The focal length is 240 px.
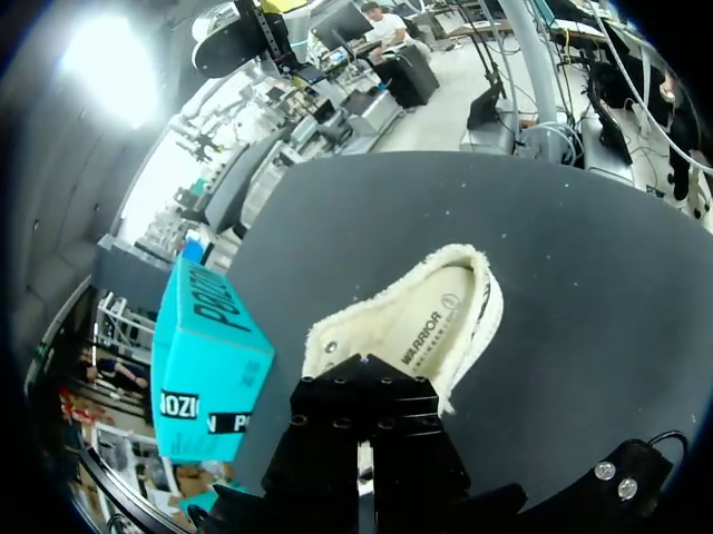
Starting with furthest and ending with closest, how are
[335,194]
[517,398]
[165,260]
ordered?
[165,260] > [335,194] > [517,398]

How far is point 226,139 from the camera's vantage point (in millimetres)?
3179

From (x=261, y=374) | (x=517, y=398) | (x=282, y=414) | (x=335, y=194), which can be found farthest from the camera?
(x=335, y=194)

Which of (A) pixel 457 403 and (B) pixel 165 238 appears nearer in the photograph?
(A) pixel 457 403

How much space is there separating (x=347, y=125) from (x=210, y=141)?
4.543 feet

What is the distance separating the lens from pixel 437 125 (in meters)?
1.46

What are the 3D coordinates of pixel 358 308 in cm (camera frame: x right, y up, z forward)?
(-0.3, -2.4, 16.0)

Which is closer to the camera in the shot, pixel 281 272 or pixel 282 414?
pixel 282 414

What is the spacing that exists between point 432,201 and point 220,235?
1206mm

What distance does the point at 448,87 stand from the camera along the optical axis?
1599 millimetres

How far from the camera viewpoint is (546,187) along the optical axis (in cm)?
18.1

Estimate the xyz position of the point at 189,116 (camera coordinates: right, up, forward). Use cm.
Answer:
(-92.6, 84.4, 78.4)

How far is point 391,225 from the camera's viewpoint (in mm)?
290

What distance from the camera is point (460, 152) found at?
10.63 inches

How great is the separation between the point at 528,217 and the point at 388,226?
17.0 cm

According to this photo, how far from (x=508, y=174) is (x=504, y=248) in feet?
0.33

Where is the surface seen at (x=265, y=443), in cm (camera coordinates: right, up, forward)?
(-14.9, -26.1, 27.0)

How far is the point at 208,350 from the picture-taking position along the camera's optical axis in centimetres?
24.4

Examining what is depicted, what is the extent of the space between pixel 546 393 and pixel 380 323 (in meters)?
0.15

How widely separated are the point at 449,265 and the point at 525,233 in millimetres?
91

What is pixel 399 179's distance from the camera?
0.32 m

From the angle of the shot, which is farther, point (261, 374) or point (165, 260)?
point (165, 260)

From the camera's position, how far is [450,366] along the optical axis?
12.7 cm
